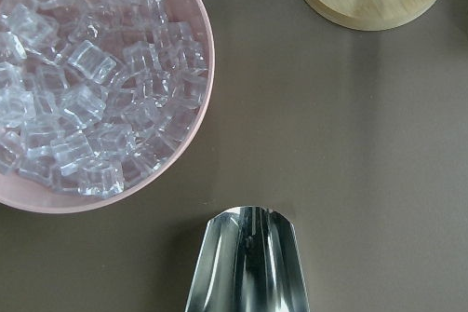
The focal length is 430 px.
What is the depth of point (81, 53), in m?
0.329
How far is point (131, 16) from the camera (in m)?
0.343
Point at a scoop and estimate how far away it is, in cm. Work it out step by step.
Pixel: (247, 305)
Edge pixels: (192, 283), (303, 283)
Size in the image = 303 - 192 = 111 px
Physical size ≈ 8.6 cm
Depth = focal length * physical size / size in the image = 430 * 8.6 / 111 = 33.3 cm
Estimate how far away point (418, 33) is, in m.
0.389
